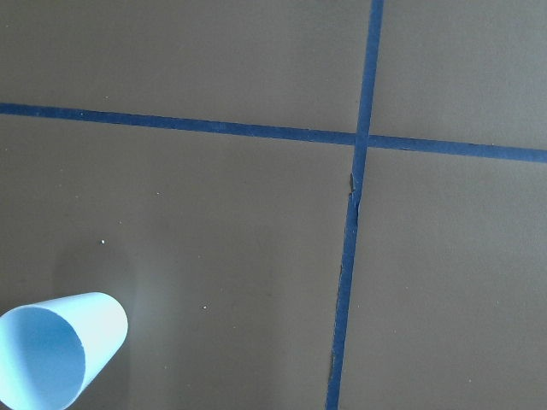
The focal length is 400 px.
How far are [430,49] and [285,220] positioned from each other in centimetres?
18.5

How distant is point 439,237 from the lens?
32.6 cm

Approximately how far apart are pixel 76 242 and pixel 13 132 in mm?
115

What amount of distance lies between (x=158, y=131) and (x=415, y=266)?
24.8 centimetres

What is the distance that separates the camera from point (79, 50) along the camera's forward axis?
35.0cm

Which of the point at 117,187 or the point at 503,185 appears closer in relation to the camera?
the point at 503,185

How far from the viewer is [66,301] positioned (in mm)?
298

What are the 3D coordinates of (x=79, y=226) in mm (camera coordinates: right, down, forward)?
(-175, 21, 353)

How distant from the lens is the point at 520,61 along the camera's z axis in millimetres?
318

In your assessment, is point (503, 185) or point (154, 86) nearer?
point (503, 185)

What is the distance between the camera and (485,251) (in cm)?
32.3

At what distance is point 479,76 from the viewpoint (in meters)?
0.321

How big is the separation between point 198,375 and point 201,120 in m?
0.222

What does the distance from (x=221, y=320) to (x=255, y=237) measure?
0.078 meters

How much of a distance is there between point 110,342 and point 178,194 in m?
0.130

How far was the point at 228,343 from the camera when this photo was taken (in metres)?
0.343

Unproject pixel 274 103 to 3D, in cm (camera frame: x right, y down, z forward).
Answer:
(0.0, -8.5, 33.6)

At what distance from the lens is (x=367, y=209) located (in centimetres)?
33.1

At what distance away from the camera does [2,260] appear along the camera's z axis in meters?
0.360

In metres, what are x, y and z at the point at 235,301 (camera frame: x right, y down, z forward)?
(-0.034, 0.084, 0.342)
